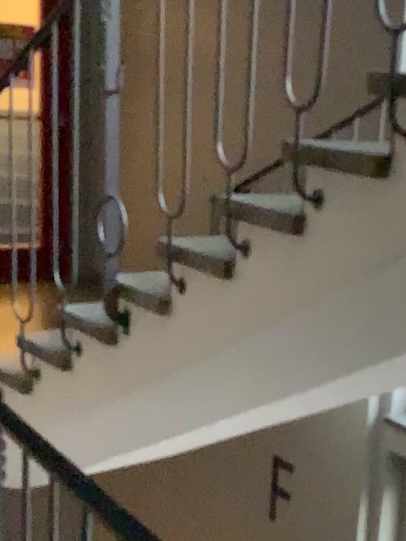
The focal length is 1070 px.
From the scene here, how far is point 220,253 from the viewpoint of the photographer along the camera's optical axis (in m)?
2.80

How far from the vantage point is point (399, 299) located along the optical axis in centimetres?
244

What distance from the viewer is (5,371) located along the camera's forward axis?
378 cm

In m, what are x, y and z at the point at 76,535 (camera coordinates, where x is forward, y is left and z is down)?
(1.83, 0.22, 0.45)

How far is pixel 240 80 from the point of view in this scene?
2581mm

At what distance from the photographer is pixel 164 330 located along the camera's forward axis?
122 inches

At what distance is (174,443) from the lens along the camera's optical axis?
11.8ft

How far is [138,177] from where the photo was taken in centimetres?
305

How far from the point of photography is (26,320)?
3696 millimetres

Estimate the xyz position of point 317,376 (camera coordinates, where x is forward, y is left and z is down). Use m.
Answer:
(3.01, -0.32, 0.30)

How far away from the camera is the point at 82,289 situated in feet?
11.2
